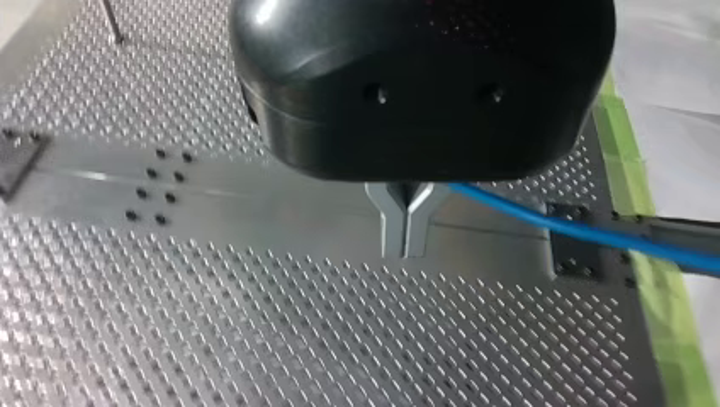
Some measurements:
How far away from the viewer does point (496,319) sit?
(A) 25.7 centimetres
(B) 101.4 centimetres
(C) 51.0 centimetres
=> C
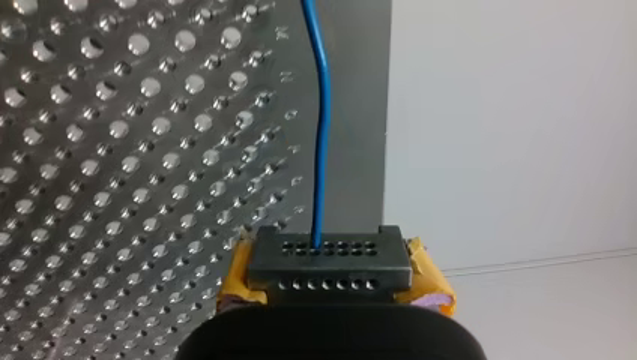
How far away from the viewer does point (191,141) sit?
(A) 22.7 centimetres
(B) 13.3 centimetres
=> A
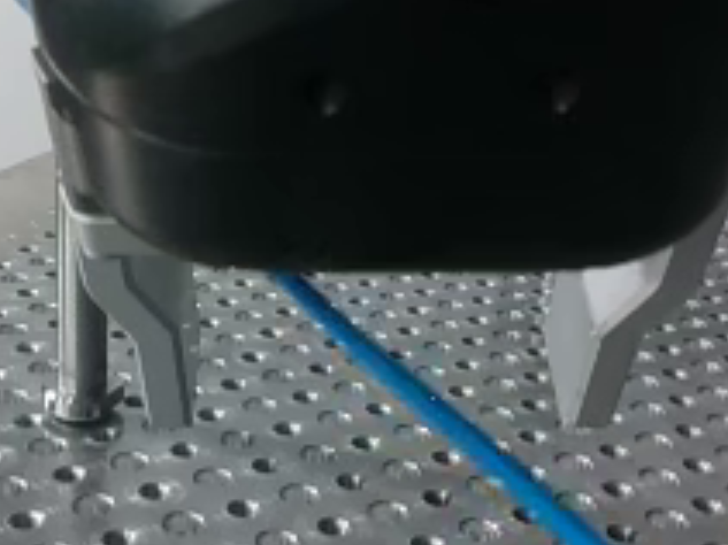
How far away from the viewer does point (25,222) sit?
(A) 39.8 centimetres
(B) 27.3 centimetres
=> A
